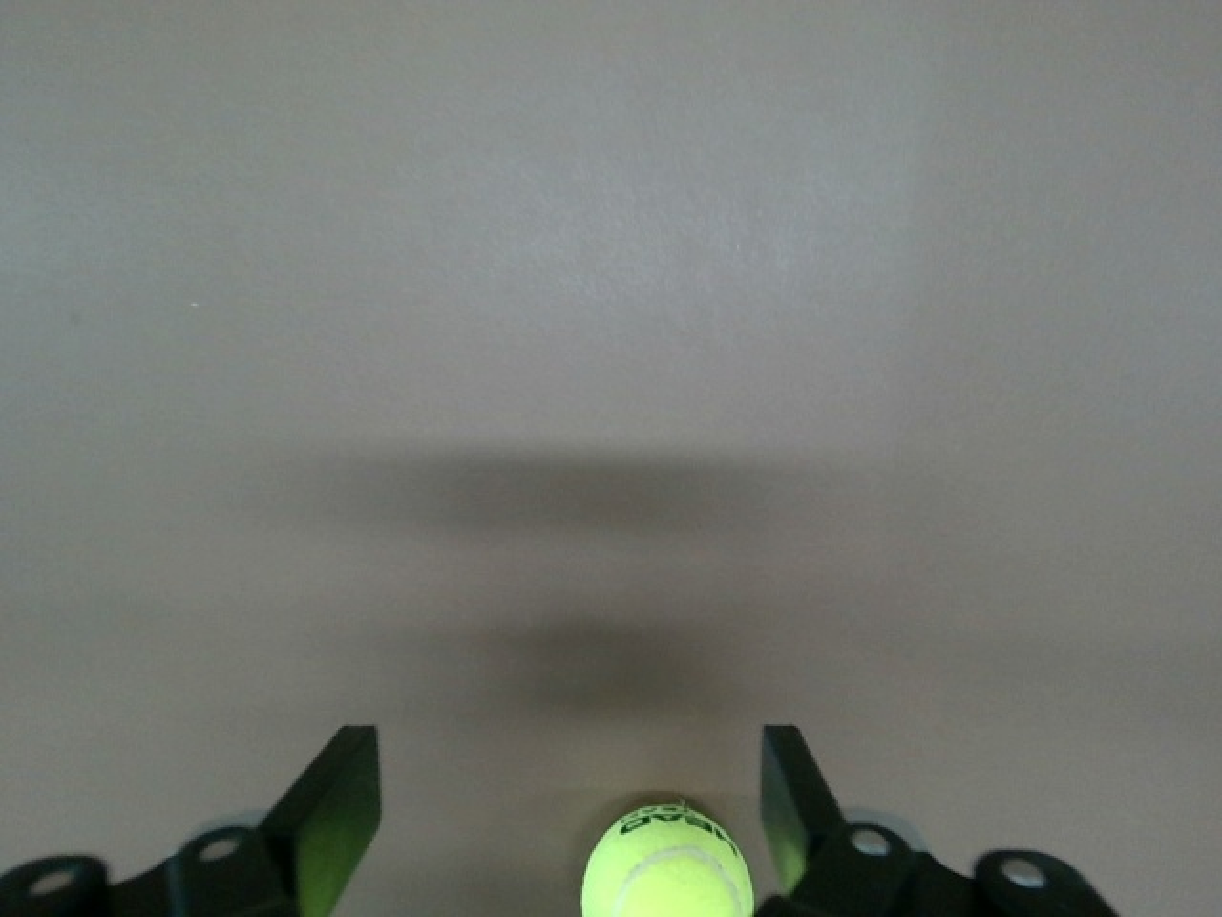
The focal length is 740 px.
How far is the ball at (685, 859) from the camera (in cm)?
28.9
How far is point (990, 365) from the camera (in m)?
0.275
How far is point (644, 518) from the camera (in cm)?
28.6
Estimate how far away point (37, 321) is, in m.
0.272
